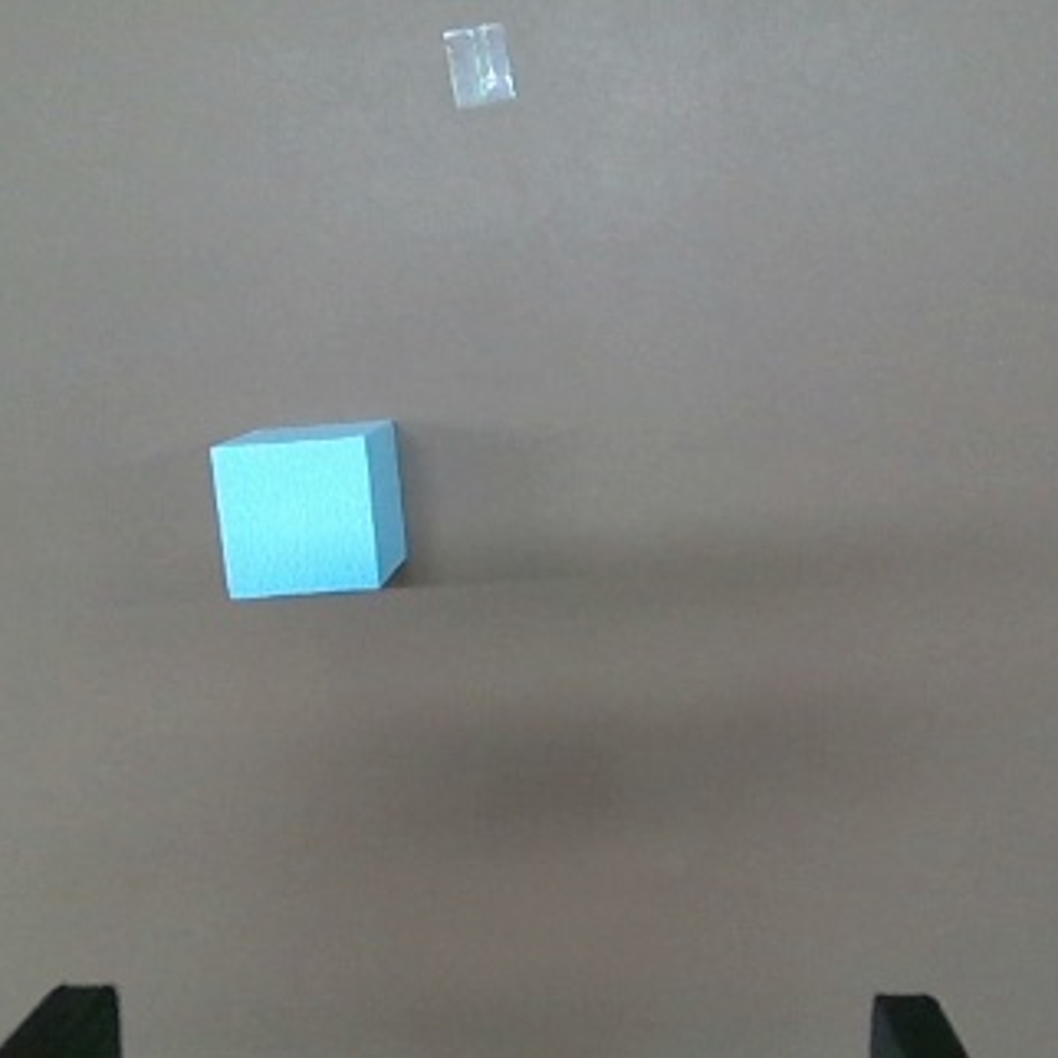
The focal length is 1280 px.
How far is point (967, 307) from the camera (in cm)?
51.4
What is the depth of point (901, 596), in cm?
54.1
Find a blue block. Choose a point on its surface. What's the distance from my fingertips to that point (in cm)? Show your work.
Where the fingertips would meet: pixel (502, 1018), depth ≈ 16.4 cm
Blue block: pixel (303, 497), depth ≈ 48.7 cm
Ahead = object depth - fingertip depth = 48.7 - 16.4 = 32.3 cm
Right of the fingertips ≈ -9.6 cm
Down from the fingertips ≈ -7.7 cm
Straight-line distance = sqrt(ahead^2 + right^2 + down^2) = sqrt(32.3^2 + (-9.6)^2 + (-7.7)^2) = 34.6 cm
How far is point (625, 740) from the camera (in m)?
0.560
